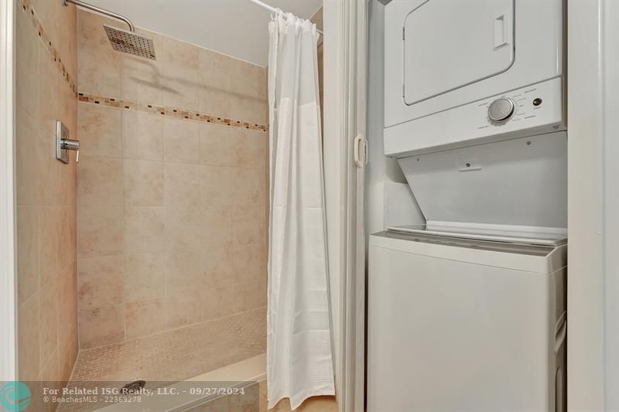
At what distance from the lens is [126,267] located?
67.2 inches

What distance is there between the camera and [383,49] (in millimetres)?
1208

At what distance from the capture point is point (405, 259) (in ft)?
2.76

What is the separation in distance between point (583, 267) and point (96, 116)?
2.27m

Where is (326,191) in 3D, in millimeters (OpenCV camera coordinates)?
(78, -66, 1151)

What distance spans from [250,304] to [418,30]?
211 centimetres

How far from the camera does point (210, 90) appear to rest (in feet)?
6.52

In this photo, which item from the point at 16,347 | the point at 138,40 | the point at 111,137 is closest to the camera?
the point at 16,347

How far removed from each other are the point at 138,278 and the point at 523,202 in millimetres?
2118

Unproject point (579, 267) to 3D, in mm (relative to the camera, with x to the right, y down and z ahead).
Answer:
(558, 128, 533)

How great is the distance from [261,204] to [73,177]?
122 cm

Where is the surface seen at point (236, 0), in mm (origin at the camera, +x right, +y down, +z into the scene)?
(-424, -1192, 1493)

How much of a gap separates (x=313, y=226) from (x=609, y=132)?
0.89 m

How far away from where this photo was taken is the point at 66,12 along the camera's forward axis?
133cm

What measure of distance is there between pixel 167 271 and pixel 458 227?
6.05 ft

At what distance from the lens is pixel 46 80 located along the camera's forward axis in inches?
39.0

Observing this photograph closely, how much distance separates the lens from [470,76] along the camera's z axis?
2.62ft

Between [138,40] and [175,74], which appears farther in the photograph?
[175,74]

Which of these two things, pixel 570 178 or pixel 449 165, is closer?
pixel 570 178

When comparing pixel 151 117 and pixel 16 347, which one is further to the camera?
pixel 151 117

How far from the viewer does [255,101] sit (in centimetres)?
219

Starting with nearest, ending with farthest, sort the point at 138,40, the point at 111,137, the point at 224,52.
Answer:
the point at 138,40 → the point at 111,137 → the point at 224,52

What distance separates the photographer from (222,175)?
80.3 inches
